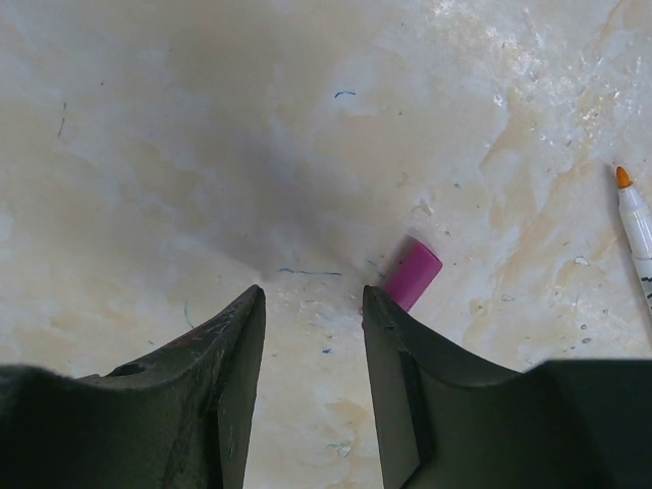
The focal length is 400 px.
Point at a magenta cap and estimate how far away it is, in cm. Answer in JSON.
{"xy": [420, 267], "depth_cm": 15.2}
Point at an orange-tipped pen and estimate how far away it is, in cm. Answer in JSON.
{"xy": [623, 178], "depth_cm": 13.2}
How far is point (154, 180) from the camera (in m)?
0.142
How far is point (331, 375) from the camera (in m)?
0.177
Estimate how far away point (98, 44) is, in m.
0.124
